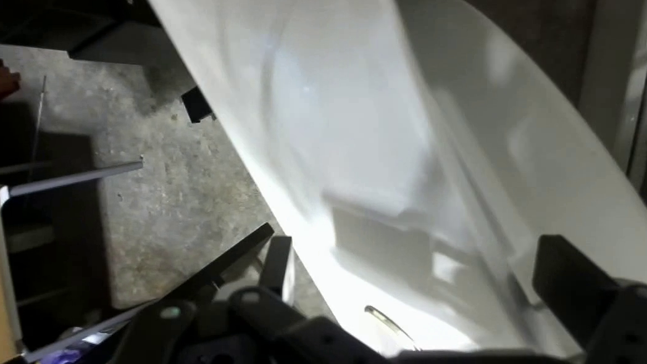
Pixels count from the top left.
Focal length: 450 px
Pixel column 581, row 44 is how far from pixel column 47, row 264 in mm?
1783 mm.
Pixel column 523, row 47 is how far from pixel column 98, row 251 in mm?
1419 mm.
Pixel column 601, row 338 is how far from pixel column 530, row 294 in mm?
80 mm.
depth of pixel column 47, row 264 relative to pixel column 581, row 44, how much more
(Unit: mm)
720 mm.
